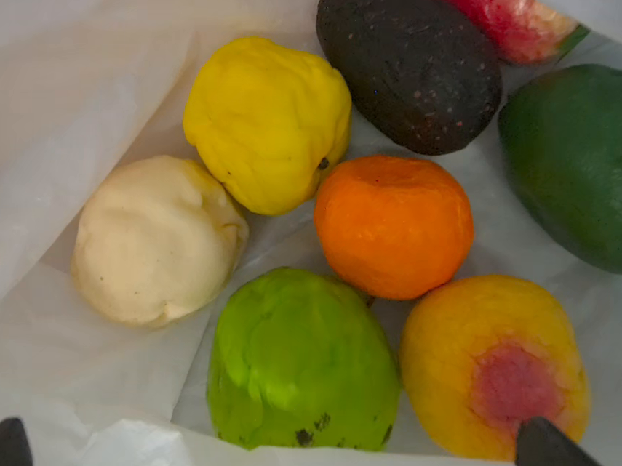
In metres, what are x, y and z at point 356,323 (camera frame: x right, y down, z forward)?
(0.016, 0.031, 0.193)

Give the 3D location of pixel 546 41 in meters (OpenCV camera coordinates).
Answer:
(0.095, -0.074, 0.199)

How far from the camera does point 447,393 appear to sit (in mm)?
185

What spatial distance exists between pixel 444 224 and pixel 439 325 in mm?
35

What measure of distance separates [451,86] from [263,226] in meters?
0.11

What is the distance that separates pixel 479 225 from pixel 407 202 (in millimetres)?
58

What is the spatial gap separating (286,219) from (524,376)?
116 millimetres

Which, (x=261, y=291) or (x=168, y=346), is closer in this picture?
(x=261, y=291)

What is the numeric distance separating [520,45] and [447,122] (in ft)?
0.15

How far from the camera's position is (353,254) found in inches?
7.63

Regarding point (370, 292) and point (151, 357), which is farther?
point (151, 357)

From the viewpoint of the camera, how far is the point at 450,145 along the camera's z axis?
0.20m

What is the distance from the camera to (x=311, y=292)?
19.1 centimetres

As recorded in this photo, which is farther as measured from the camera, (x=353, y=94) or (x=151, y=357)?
(x=151, y=357)

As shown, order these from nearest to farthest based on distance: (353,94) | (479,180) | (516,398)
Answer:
(516,398)
(353,94)
(479,180)

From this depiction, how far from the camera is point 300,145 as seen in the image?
189mm

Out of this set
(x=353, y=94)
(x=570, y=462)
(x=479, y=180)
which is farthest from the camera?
(x=479, y=180)

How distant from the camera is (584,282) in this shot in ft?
0.73

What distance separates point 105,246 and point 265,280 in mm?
66

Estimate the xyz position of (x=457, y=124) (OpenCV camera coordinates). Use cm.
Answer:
(5.8, -4.1, 19.6)

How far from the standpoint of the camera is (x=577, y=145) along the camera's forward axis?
0.608ft

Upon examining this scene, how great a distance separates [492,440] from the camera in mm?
180

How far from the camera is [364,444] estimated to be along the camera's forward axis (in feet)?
0.63
